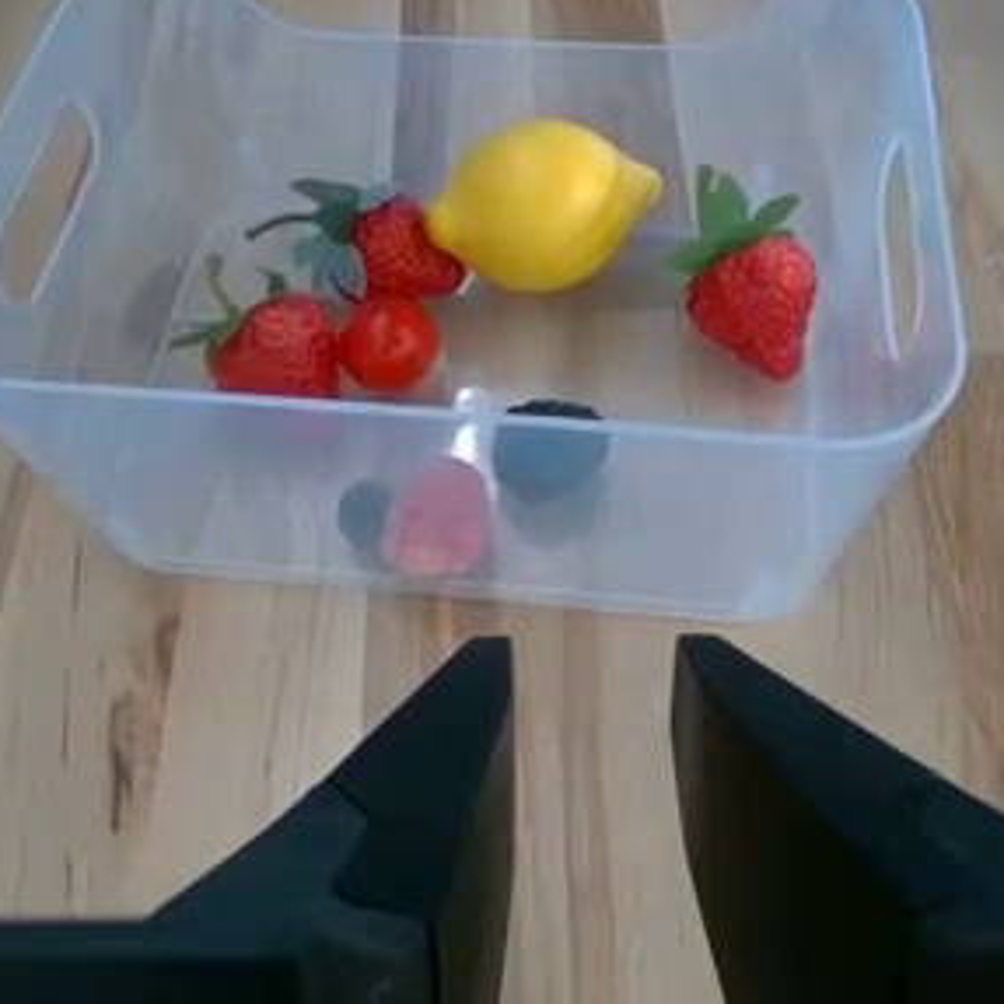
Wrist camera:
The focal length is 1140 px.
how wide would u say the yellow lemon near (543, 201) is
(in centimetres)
4.4 centimetres
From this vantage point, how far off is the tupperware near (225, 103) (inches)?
13.3 inches
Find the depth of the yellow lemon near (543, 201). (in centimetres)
27.6 centimetres
